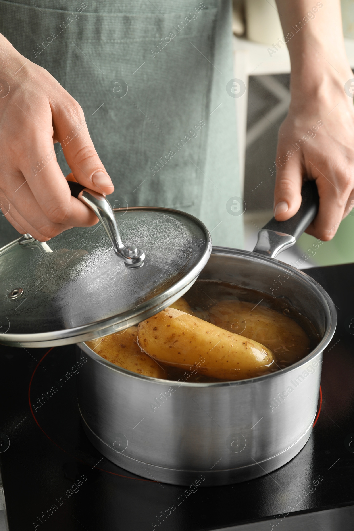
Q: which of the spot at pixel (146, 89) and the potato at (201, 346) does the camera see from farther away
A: the spot at pixel (146, 89)
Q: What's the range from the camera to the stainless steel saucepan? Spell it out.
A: thirty-nine centimetres
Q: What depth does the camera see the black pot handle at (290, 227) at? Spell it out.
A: fifty-four centimetres
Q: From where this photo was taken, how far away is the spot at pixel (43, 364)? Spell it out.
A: fifty-two centimetres
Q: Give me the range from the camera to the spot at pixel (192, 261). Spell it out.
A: forty-two centimetres
